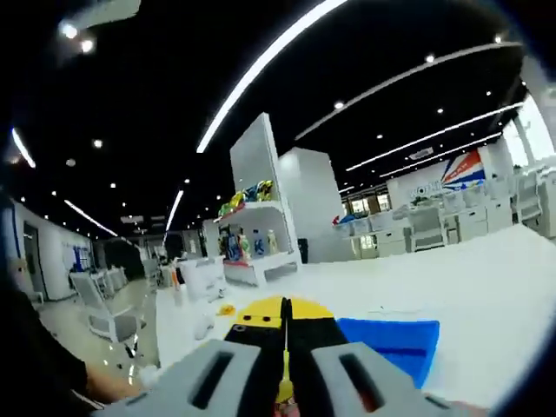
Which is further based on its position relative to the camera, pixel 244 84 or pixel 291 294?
pixel 244 84

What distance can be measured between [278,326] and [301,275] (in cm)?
110.7

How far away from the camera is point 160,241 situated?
5.754 metres

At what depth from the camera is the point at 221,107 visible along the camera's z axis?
1.793 m

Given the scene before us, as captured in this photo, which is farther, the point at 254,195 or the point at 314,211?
the point at 314,211

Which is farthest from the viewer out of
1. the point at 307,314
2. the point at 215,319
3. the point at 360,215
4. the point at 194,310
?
the point at 360,215

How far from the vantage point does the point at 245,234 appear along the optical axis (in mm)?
1588

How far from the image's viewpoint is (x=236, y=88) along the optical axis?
1563 mm

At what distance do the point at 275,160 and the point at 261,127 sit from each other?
347mm

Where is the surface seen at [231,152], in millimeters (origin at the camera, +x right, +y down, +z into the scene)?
(-626, -641, 1928)

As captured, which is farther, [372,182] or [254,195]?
[372,182]

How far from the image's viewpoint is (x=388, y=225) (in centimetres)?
231.8

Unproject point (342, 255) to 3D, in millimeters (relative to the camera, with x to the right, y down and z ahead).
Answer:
(949, 794, 2964)

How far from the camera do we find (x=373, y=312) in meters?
0.433

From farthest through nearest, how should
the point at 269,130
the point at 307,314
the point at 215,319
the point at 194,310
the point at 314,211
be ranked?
1. the point at 314,211
2. the point at 269,130
3. the point at 194,310
4. the point at 215,319
5. the point at 307,314

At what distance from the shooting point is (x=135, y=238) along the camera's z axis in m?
5.162

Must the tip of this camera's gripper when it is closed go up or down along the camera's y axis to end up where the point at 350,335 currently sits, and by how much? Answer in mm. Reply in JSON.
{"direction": "down", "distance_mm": 222}

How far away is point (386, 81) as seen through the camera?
73.76 inches

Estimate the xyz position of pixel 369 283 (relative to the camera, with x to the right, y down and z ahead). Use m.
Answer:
(0.343, 0.309, 0.663)

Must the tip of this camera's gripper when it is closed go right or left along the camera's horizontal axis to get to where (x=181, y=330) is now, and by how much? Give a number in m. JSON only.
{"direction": "left", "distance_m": 0.416}

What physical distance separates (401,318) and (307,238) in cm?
258.5

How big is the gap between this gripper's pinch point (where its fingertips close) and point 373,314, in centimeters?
45.0

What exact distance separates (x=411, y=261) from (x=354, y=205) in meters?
5.405

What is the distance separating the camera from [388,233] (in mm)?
2149

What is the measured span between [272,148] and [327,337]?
4.803 ft

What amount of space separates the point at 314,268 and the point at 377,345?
98.4 cm

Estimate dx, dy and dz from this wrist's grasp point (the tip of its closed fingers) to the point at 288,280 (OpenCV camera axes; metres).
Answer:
(-0.001, 0.385, 0.952)
